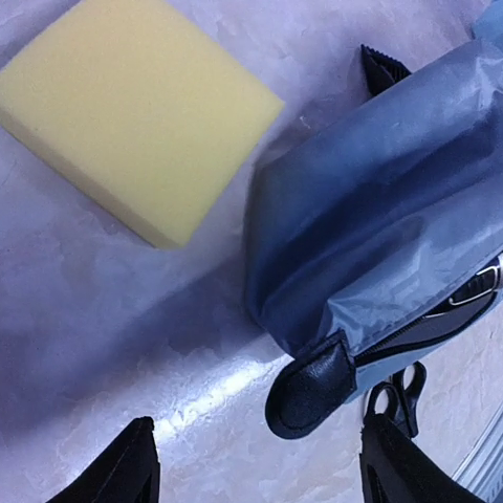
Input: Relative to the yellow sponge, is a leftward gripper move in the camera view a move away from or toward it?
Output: toward
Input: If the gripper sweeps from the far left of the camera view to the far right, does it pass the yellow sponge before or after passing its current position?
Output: before
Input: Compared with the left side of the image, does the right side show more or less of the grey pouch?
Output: more
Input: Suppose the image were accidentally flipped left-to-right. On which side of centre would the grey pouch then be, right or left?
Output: left
